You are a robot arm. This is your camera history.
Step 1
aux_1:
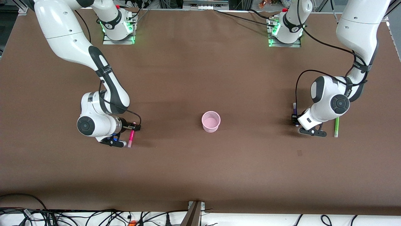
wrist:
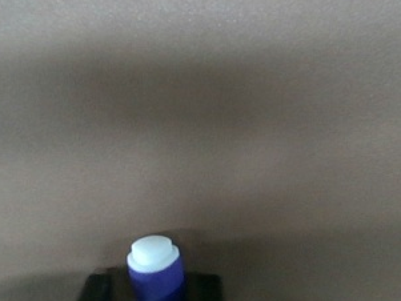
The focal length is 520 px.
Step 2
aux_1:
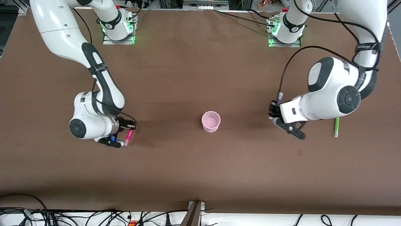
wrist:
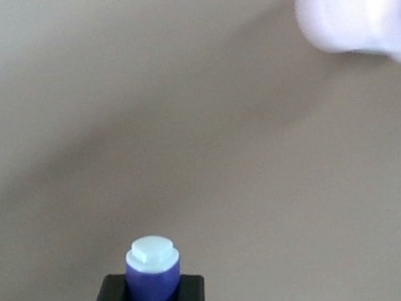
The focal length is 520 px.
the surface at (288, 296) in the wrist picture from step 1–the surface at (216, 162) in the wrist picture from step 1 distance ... 0.047 meters
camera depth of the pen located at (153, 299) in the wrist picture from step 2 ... 0.146 meters
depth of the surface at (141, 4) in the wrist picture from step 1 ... 0.134 meters
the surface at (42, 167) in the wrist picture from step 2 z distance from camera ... 0.363 meters
